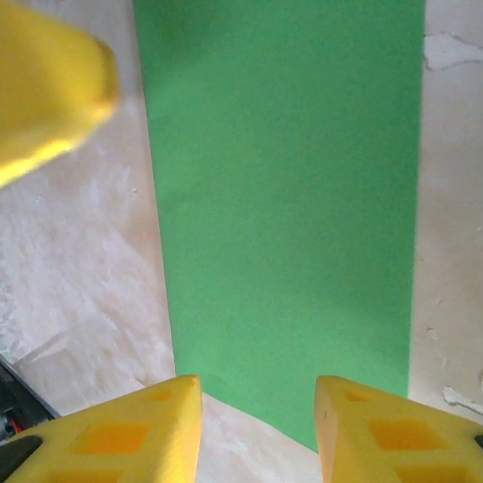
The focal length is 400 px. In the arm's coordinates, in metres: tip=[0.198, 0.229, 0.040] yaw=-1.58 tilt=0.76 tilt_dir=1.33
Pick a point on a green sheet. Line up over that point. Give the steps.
Green sheet: pixel (284, 101)
Going straight down, the gripper lands at: (331, 344)
Error right in the image ≈ -0.018 m
Error up in the image ≈ 0.068 m
Image right, in the arm's axes = (cos(yaw), sin(yaw)) = (cos(-1.58), sin(-1.58)) = (-0.009, -1.000)
Image up, in the arm's axes = (-sin(yaw), cos(yaw)) = (1.000, -0.009)
Move = error right * image right + error up * image up = -0.018 * (-0.009, -1.000) + 0.068 * (1.000, -0.009) = (0.068, 0.017) m
New position = tip + move = (0.198, 0.229) + (0.068, 0.017) = (0.266, 0.246) m
Length of the move = sqrt(0.068^2 + 0.017^2) = 0.070 m
Already lined up (within 0.02 m)? 0.070 >= 0.02, so no
